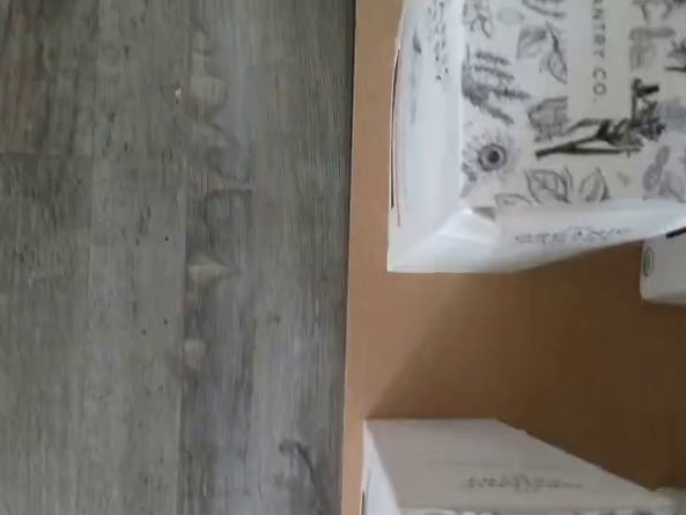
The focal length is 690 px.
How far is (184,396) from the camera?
0.402 m

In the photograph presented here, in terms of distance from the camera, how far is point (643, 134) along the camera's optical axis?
0.531 ft

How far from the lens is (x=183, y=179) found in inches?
16.35

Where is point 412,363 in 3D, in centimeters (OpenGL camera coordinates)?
(3.4, -5.2, -34.0)

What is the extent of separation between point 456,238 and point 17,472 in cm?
31.3

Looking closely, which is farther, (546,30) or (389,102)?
(389,102)

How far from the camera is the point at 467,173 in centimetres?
16.6

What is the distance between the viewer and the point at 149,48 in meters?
0.422

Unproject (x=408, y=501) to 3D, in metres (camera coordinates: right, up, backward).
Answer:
(0.015, -0.056, -0.161)

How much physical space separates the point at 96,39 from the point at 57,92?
0.039m

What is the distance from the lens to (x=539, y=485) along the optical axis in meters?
0.173

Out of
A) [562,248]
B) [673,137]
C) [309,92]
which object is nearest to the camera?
[673,137]

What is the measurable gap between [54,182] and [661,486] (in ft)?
1.189

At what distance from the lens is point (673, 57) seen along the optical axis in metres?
0.165

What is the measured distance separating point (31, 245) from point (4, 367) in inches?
2.77

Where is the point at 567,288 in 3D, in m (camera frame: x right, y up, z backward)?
(0.111, -0.015, -0.343)

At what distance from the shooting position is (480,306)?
0.342 m

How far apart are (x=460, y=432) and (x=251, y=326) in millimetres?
164

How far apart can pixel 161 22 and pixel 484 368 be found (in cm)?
27.7

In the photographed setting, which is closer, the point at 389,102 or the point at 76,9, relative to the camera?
the point at 389,102

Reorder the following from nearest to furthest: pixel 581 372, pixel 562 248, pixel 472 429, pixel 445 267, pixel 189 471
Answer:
pixel 562 248, pixel 472 429, pixel 445 267, pixel 581 372, pixel 189 471

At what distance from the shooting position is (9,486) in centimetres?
39.2

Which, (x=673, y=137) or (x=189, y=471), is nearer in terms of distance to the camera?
(x=673, y=137)
